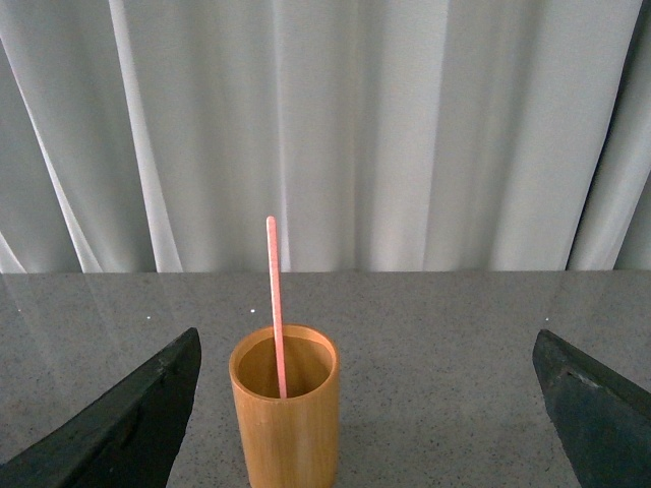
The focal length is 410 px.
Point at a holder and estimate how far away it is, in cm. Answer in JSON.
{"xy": [286, 408], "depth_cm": 27.0}
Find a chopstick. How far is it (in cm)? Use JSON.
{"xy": [276, 306], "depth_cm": 32.6}
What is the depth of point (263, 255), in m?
0.666
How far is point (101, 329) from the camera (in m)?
0.533
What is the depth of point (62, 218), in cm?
62.6
